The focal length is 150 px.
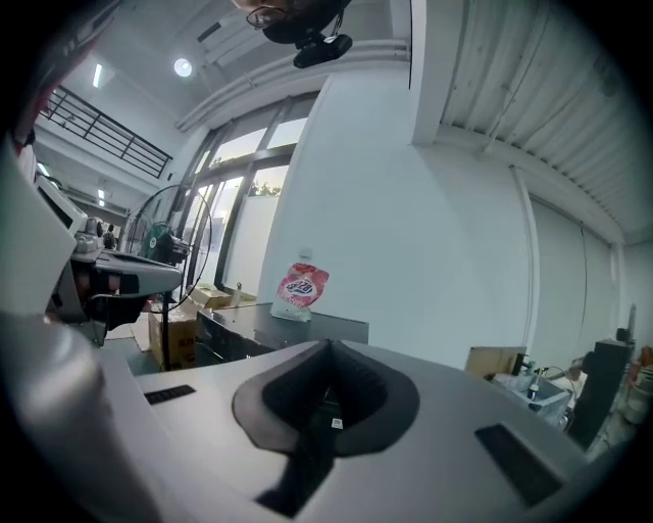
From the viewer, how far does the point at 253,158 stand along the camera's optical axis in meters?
2.04

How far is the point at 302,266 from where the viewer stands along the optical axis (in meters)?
0.73

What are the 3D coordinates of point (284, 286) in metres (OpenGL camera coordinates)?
(-0.215, -0.103, -0.698)

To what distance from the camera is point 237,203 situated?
1.97 meters

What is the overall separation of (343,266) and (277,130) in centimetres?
291.7

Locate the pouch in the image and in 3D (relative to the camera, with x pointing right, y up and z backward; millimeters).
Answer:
(301, 291), at (-127, -120, -669)

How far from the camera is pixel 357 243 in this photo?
45.05 inches

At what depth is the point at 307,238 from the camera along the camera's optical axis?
1.24 meters

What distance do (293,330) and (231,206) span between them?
233.1 centimetres

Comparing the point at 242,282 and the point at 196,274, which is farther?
the point at 196,274

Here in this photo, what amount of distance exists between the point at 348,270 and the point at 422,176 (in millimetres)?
1055

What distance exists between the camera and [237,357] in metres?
0.35

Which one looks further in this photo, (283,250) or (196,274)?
(196,274)

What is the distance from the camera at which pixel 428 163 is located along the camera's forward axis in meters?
1.11

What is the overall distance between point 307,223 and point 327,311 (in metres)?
0.74

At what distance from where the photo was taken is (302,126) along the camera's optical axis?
6.745 feet

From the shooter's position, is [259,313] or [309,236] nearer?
[259,313]

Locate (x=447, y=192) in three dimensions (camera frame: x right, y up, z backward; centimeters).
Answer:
(99.2, 61.0, -103.4)
